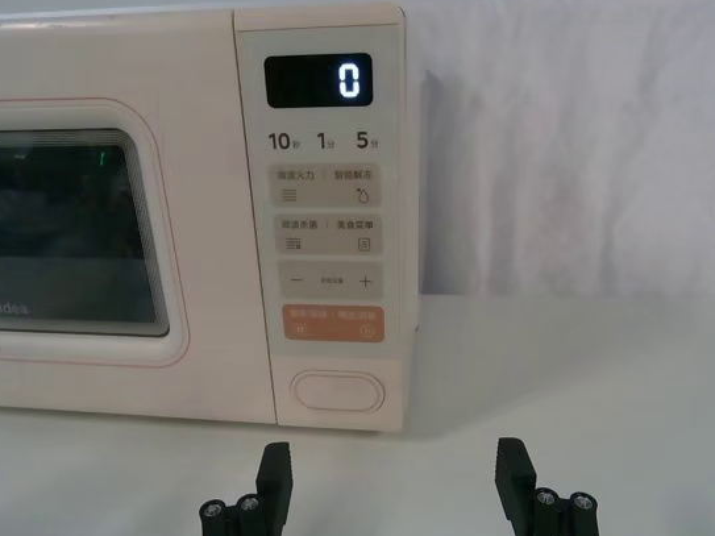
depth order the control panel at x=327, y=228 vs pixel x=653, y=198 - farther ... Pixel x=653, y=198
farther-by pixel x=123, y=431 vs pixel x=324, y=8 ... 10 cm
farthest of pixel x=238, y=166 and pixel x=221, y=395 ... Pixel x=221, y=395
the orange key at x=332, y=324 distance to camera ... 30 cm
pixel x=11, y=458 camera range ... 33 cm
